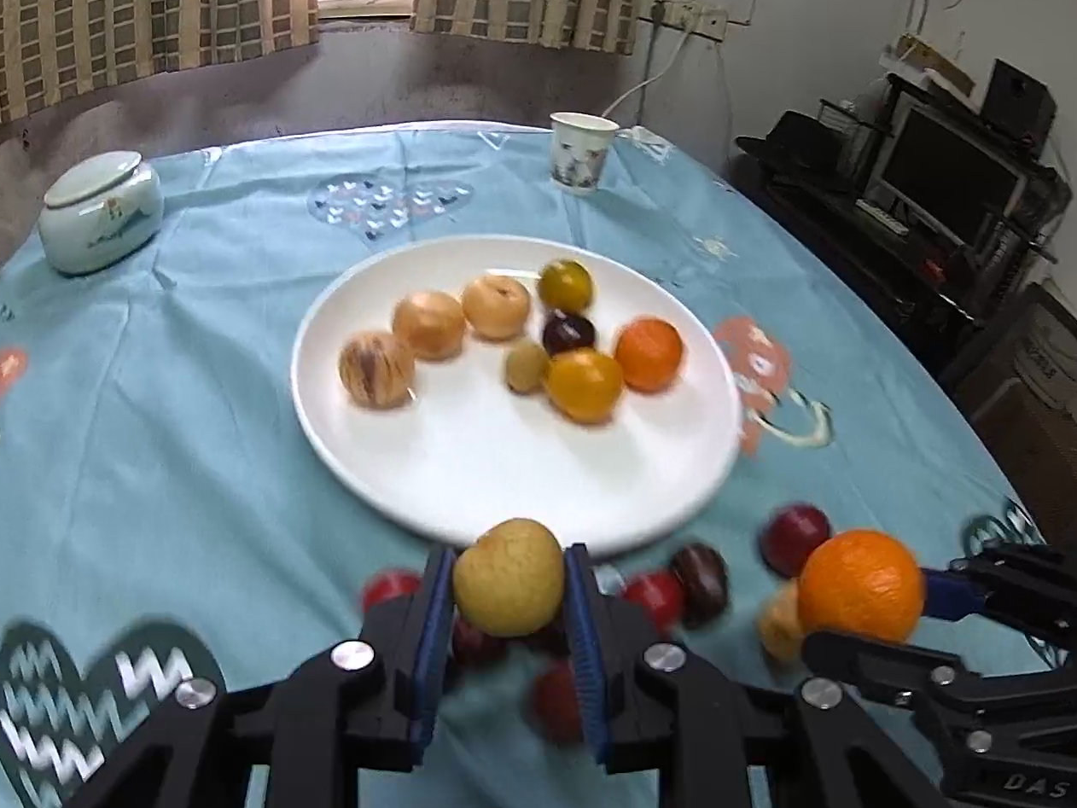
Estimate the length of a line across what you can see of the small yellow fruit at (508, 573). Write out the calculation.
Actual size: about 2.8 cm
Edges: (508, 520), (508, 638)
Apparent size = 638 - 520 = 118 px
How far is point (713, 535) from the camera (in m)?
0.260
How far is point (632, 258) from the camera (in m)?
0.440
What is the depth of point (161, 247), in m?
0.390
